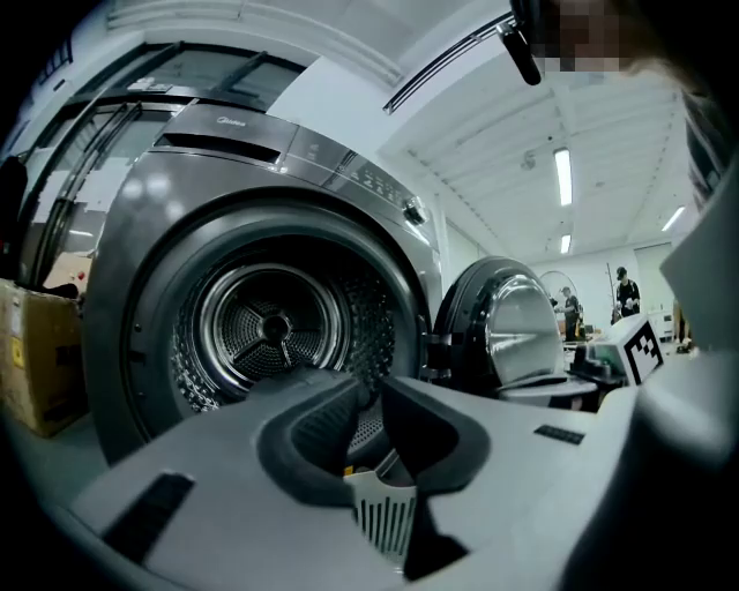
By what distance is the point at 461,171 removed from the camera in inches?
78.04

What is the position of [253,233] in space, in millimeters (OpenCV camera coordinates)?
(-138, -72, 178)

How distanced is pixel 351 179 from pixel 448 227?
112.41 inches

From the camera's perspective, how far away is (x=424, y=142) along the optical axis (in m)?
1.643

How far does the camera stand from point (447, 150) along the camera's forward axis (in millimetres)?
1697

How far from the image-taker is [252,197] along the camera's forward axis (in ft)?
0.553

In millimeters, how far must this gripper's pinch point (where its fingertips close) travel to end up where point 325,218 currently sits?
216

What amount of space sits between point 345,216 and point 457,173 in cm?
271.7

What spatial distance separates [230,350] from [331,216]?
560mm

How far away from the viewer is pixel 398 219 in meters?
0.305

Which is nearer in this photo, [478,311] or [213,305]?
[478,311]

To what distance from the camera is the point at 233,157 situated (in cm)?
14.6

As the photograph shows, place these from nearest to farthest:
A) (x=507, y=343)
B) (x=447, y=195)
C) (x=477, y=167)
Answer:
1. (x=507, y=343)
2. (x=477, y=167)
3. (x=447, y=195)

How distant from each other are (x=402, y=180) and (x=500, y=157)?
4.580 ft

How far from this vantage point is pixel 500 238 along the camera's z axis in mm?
3575

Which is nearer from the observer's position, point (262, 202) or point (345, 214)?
point (262, 202)

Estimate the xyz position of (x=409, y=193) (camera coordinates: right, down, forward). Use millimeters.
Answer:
(87, -225, 352)

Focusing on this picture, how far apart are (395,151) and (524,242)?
419.2 centimetres

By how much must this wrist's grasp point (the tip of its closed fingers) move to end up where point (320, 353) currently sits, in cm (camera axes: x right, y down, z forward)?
(-20.9, 18.9, 55.8)

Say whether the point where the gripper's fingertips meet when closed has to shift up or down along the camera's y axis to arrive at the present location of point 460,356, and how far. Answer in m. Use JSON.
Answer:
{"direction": "down", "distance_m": 0.064}

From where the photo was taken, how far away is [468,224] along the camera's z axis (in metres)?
2.918

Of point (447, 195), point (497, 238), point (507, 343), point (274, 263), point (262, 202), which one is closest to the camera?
point (262, 202)

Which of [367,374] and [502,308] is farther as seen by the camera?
[367,374]

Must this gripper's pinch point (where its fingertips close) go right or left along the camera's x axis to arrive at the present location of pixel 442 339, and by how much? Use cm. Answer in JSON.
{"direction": "right", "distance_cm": 13.0}

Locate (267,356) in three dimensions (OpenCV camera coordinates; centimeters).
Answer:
(-36.5, 22.1, 54.8)

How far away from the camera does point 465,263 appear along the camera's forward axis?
284.7 centimetres

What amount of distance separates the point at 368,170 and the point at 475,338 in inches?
14.57
